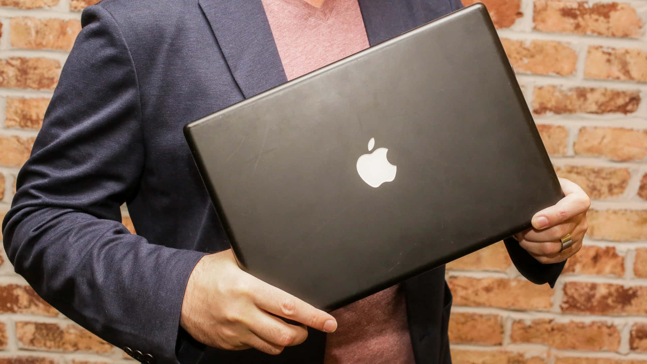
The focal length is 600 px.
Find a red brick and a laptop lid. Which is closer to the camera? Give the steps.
Red brick: pixel (566, 334), depth: about 120.5 cm
Laptop lid: pixel (378, 164), depth: about 58.9 cm
Compare the depths: 58.9 < 120.5
Closer: laptop lid
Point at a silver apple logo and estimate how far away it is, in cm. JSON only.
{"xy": [375, 166], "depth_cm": 58.9}
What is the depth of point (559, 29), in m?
1.048
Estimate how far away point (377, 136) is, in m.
0.590
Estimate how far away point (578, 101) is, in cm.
107.9
